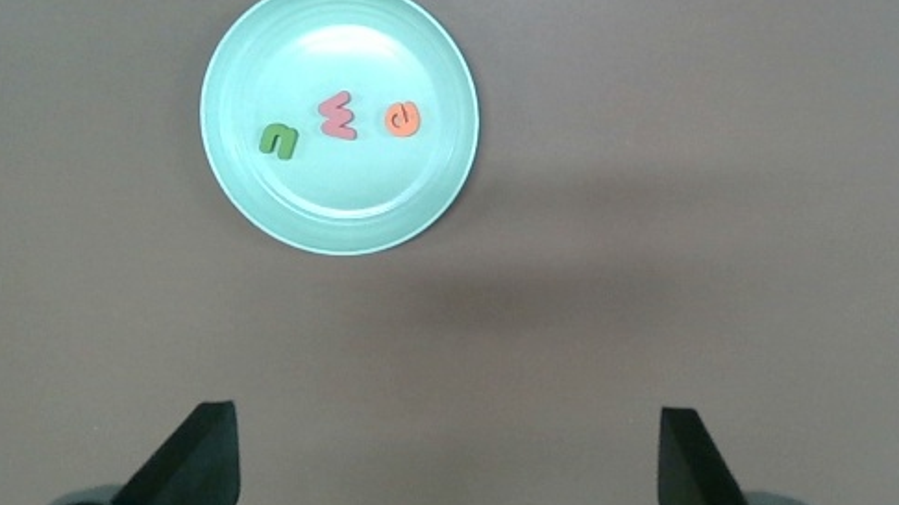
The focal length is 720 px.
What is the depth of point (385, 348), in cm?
56.6
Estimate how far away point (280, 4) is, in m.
0.505
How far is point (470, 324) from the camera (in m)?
0.564
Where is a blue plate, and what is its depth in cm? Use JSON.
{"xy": [339, 95], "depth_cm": 52.8}
